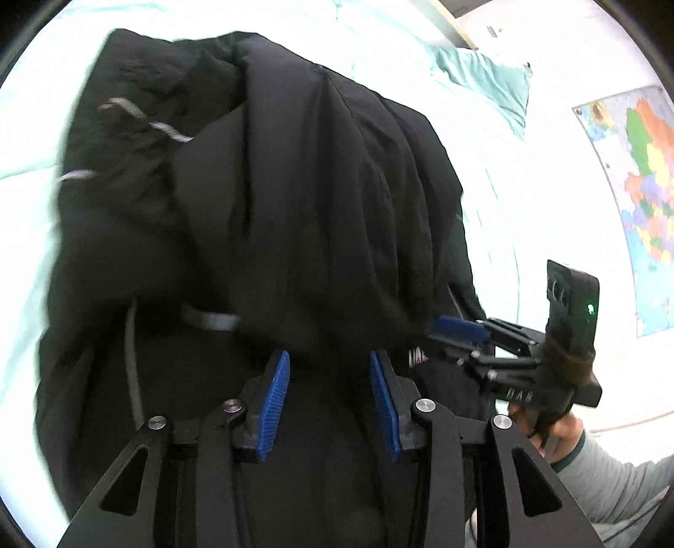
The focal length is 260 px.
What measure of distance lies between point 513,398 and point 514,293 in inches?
20.47

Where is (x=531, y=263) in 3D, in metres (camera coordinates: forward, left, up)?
(0.572, -0.558, 0.070)

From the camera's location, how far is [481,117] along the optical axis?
58.8cm

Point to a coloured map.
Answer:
(640, 190)

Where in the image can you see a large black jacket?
(303, 202)

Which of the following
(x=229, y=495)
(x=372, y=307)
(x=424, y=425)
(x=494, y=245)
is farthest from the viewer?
(x=494, y=245)

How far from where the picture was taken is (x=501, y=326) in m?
0.186

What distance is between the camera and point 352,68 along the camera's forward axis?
1.251ft

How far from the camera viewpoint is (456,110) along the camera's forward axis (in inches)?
23.04

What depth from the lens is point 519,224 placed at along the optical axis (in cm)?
57.5

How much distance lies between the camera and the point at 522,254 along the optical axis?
56.8cm

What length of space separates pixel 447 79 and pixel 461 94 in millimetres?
79

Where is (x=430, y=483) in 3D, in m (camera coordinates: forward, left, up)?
(0.045, -0.023, -0.045)

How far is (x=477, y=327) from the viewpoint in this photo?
0.181 m

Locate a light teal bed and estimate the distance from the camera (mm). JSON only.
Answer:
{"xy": [497, 202], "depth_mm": 569}

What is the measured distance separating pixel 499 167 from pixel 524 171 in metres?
0.121

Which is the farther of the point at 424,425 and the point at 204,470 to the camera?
the point at 424,425

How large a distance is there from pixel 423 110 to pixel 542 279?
0.571 m

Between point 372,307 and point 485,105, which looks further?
point 485,105

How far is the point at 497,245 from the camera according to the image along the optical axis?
55.0cm

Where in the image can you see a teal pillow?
[485, 80]
